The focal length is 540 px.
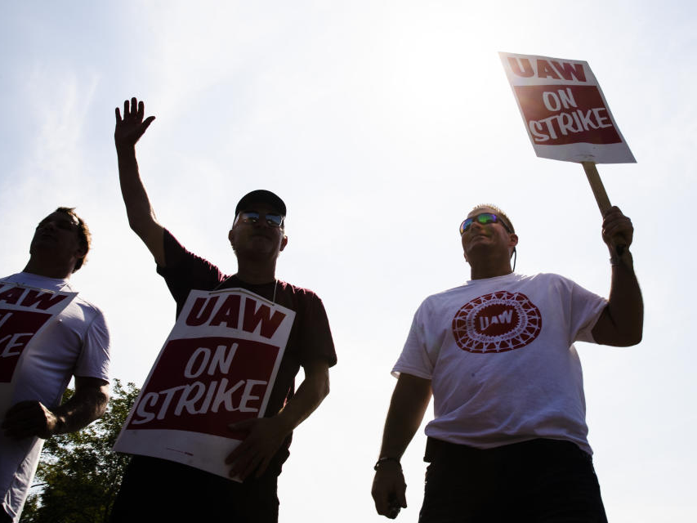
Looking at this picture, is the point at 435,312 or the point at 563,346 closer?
the point at 563,346

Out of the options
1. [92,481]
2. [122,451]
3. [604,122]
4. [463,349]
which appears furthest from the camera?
[92,481]

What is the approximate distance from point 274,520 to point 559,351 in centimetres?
161

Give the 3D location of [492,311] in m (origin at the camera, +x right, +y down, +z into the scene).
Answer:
(0.81, 0.28, 3.01)

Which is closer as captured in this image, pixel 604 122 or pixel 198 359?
pixel 198 359

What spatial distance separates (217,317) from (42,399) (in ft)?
3.47

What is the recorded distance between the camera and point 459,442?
258 centimetres

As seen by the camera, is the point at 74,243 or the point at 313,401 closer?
the point at 313,401

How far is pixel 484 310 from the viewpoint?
10.0 ft

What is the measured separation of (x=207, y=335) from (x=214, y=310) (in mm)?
170

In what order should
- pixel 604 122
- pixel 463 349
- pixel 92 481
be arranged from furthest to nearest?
pixel 92 481
pixel 604 122
pixel 463 349

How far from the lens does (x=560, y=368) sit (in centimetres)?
264

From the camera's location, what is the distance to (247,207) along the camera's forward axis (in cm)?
339

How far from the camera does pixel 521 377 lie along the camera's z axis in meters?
2.61

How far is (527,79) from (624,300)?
1.77m

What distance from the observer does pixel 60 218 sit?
12.5 ft

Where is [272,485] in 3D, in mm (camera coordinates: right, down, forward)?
(-359, 1056, 2524)

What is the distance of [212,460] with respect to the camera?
2.32 m

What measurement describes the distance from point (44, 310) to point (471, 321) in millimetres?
2437

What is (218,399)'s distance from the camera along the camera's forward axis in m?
2.50

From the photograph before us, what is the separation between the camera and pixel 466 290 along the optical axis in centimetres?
338

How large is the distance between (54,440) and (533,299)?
21013 mm

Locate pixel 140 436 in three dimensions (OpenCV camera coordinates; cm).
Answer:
(-93, 79, 240)
